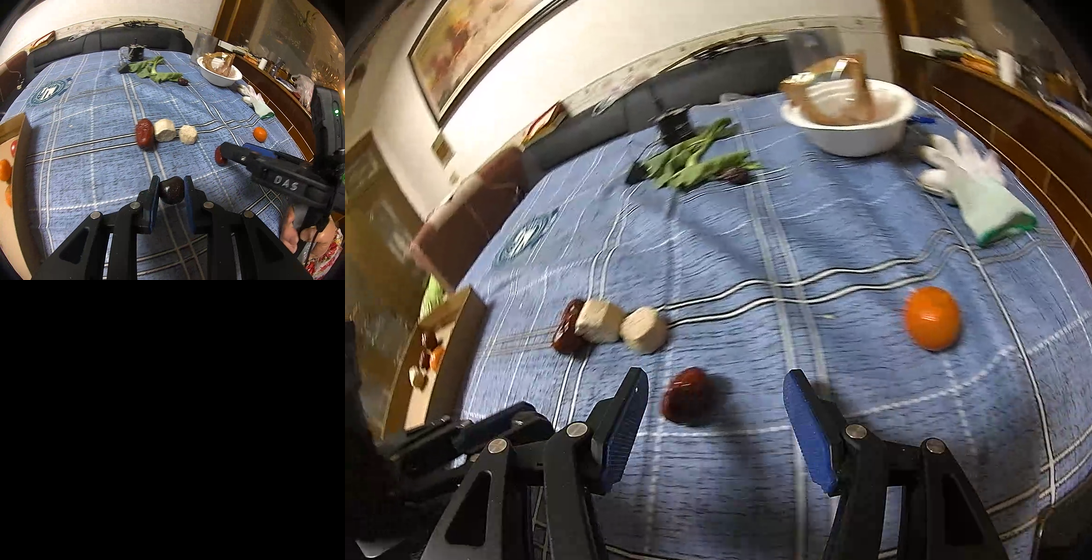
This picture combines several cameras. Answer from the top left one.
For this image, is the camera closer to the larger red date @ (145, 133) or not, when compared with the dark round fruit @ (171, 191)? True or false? False.
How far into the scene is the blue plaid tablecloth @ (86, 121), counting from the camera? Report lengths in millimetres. Looks like 182 millimetres.
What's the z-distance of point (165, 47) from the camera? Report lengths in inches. 40 inches from the camera.
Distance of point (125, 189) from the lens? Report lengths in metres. The camera is 0.13 metres from point (125, 189).
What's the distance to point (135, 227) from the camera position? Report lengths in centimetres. About 7 centimetres from the camera.
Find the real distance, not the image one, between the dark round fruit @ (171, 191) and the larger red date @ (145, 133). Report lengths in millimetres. About 84 millimetres.
